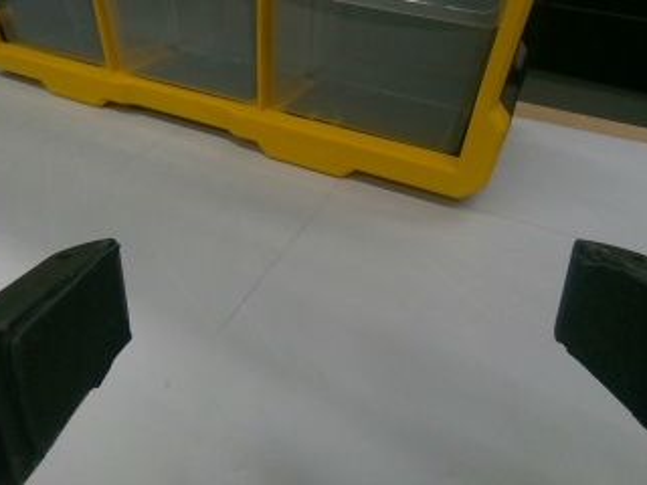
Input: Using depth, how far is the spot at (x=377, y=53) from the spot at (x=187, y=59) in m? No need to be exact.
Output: 0.12 meters.
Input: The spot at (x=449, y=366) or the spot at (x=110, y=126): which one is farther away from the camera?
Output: The spot at (x=110, y=126).
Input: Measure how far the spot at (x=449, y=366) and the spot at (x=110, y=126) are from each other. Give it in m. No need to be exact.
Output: 0.26 meters.
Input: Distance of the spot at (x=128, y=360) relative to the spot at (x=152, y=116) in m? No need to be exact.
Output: 0.21 meters.
